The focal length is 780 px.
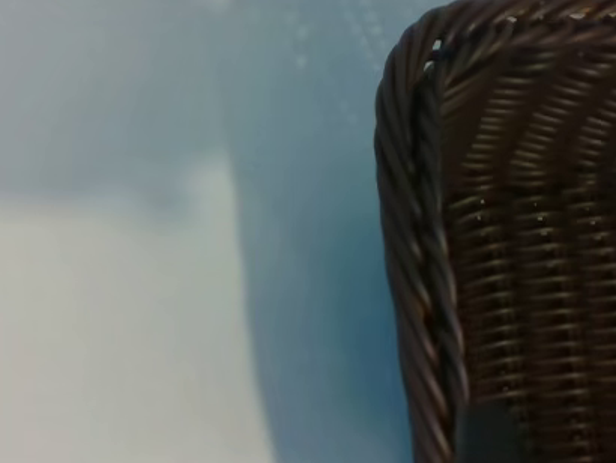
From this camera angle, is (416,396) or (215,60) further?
(215,60)

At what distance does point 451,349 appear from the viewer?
208 mm

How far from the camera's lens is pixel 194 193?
0.302 m

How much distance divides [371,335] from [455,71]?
4.85 inches

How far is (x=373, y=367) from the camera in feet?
0.999

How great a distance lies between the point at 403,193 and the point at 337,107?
0.110m

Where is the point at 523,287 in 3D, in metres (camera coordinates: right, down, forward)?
(0.085, 0.022, 0.305)

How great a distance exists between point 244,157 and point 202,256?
0.042 m

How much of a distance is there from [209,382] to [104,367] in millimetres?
37

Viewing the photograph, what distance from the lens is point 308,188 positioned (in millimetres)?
310

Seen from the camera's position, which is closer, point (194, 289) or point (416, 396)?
point (416, 396)

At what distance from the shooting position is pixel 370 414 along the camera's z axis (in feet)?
0.990

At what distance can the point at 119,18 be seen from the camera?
30.6cm

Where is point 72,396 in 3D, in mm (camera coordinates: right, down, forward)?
(-81, 57, 283)

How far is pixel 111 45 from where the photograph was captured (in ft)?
0.997

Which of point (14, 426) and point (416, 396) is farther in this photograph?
point (14, 426)

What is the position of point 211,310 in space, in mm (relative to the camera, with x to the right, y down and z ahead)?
(-36, 29, 296)

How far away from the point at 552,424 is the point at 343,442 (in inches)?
3.20

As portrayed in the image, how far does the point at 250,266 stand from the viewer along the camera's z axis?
0.302 meters

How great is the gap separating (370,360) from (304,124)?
0.097m

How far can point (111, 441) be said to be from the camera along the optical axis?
28.3 centimetres
